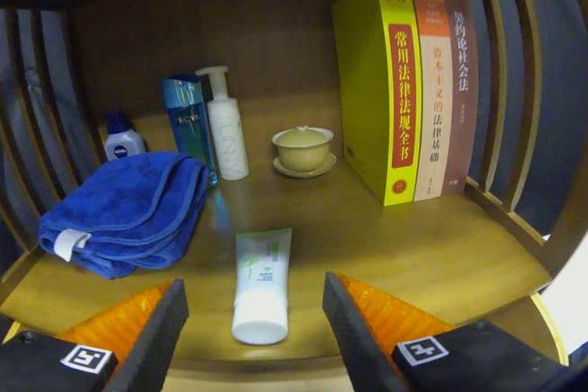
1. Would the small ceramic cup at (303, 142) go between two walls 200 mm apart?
Yes
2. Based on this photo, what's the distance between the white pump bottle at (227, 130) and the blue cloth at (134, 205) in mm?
Roughly 192 mm in a straight line.
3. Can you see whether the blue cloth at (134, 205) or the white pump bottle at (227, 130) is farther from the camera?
The white pump bottle, it's more distant.
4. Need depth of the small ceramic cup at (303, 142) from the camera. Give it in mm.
The depth is 387 mm.
